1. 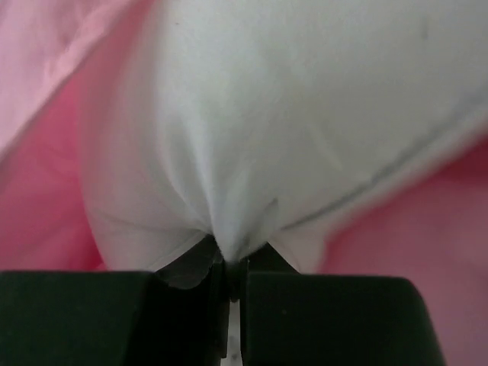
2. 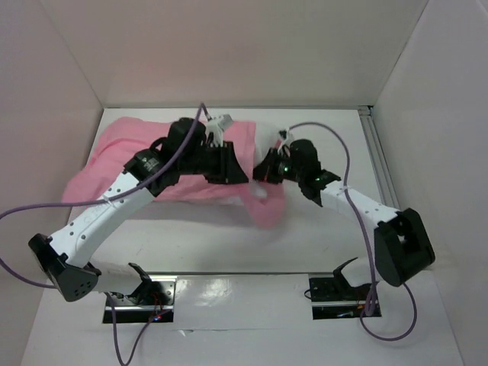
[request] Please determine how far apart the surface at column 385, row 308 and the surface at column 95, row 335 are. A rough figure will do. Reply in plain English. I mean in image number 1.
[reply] Close to 1 inch.
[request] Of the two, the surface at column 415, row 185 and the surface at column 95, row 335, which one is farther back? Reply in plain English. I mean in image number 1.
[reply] The surface at column 415, row 185 is further away.
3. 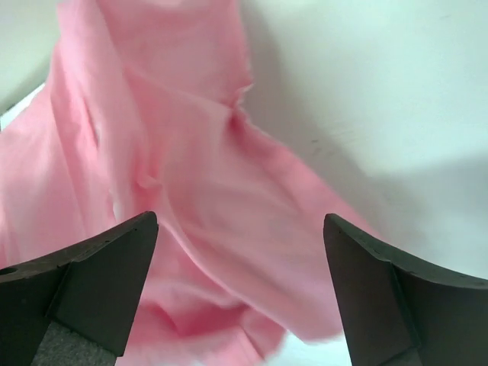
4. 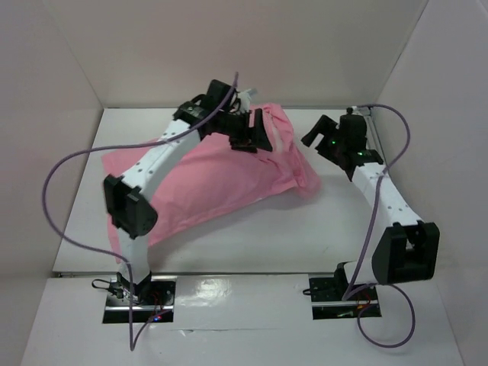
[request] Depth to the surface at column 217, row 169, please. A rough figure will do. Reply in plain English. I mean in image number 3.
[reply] Looks like 11 inches.
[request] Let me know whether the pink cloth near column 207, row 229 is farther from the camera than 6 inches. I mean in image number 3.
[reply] yep
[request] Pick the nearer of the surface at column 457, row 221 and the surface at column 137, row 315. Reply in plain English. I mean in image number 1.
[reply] That would be the surface at column 137, row 315.
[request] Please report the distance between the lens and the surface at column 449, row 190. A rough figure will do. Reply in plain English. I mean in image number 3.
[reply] Estimated at 10 inches.
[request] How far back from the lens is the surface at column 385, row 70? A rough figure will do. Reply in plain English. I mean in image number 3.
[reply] Maybe 11 inches.
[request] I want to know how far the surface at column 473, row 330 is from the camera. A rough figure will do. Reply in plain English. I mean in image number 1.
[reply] It's 8 inches away.
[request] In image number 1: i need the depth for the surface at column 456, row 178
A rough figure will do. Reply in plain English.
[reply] About 8 inches from the camera.
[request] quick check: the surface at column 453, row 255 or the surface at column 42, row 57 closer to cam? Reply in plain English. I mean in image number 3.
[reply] That's the surface at column 453, row 255.
